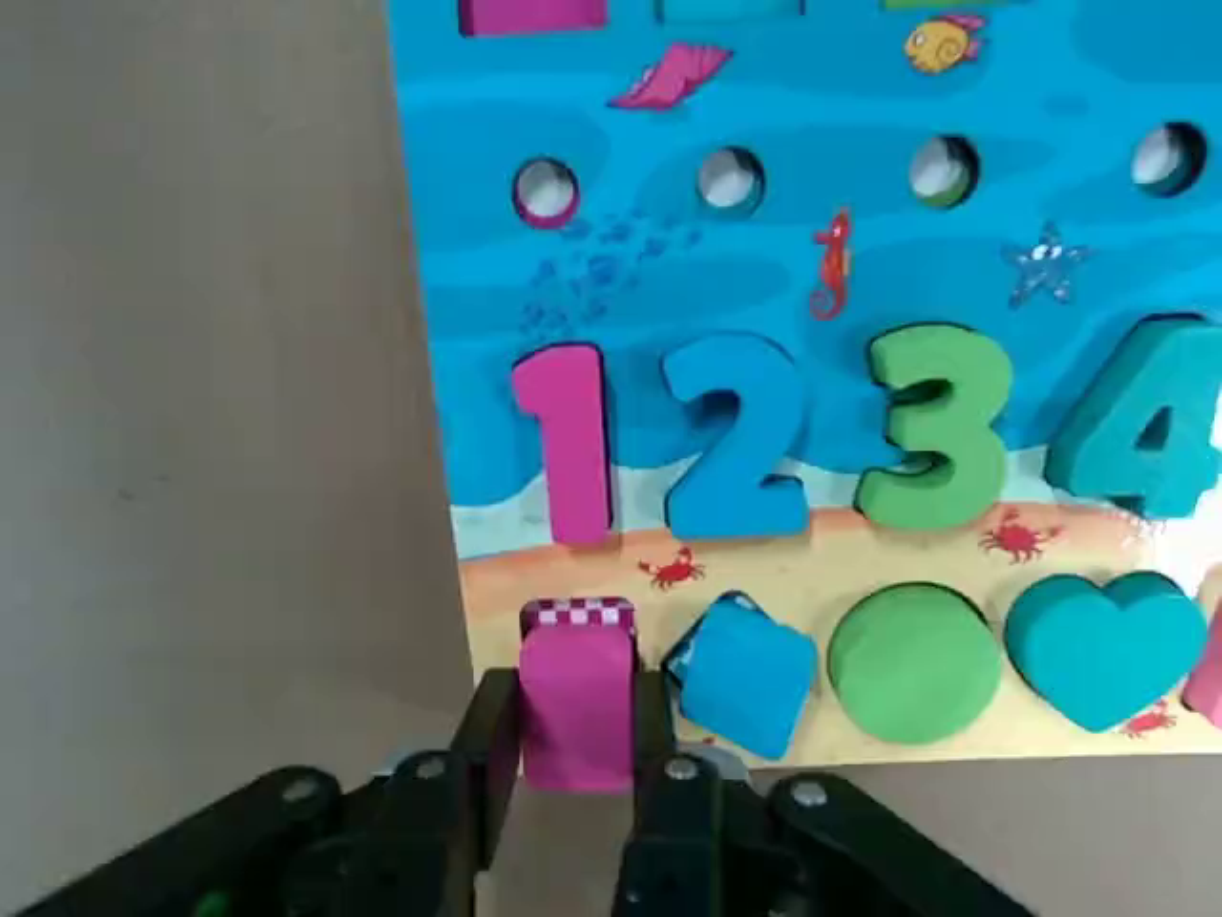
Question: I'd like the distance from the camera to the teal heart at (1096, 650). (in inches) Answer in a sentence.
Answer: The z-distance from the camera to the teal heart at (1096, 650) is 6.1 in.

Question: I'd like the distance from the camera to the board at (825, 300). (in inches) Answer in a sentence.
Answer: The z-distance from the camera to the board at (825, 300) is 5.5 in.

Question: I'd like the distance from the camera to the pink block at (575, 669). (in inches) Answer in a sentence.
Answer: The z-distance from the camera to the pink block at (575, 669) is 5.7 in.

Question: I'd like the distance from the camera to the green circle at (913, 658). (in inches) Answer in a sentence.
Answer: The z-distance from the camera to the green circle at (913, 658) is 6.1 in.

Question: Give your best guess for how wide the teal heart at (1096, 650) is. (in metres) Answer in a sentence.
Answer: Side to side, the width of the teal heart at (1096, 650) is about 0.035 m.

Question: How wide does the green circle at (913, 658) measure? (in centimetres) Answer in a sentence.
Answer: Width-wise, the green circle at (913, 658) comes in at 3.4 cm.

